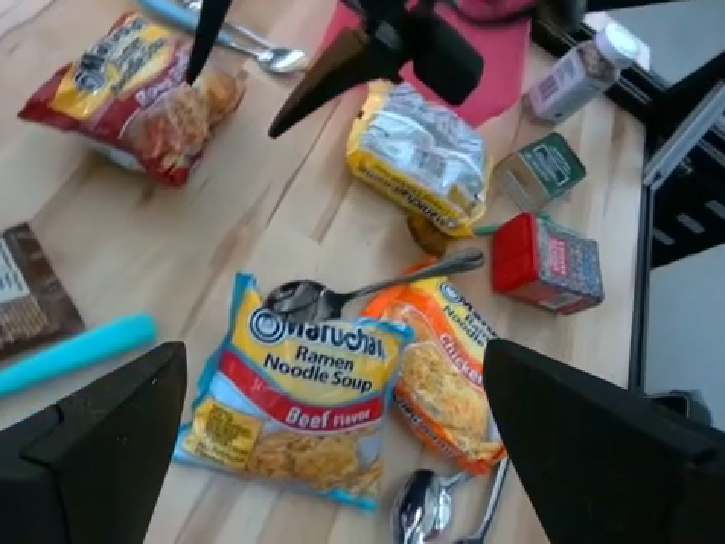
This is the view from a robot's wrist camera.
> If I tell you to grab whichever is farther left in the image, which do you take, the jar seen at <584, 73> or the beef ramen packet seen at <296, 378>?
the beef ramen packet
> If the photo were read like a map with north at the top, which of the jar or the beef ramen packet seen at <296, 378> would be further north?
the jar
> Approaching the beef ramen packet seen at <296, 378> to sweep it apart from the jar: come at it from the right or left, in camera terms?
right
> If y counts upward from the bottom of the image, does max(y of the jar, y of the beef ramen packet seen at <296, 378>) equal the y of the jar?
yes
